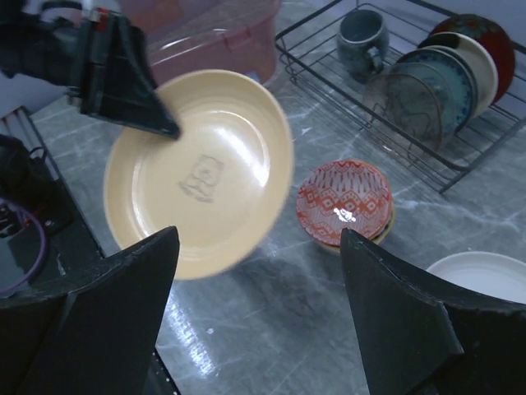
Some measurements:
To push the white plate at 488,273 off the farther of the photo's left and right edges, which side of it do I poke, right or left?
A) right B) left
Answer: A)
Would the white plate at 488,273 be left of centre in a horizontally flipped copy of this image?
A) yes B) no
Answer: A)
